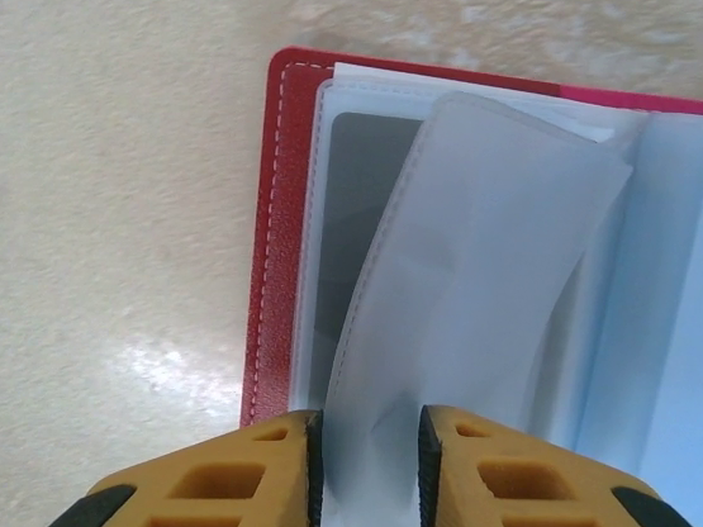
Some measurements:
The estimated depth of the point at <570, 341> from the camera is 0.10 meters.
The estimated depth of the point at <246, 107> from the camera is 0.11 meters.
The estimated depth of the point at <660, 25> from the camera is 0.10 meters.
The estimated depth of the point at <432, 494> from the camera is 0.08 meters.
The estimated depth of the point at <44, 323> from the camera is 0.12 meters.
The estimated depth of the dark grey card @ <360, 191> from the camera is 0.10 meters.
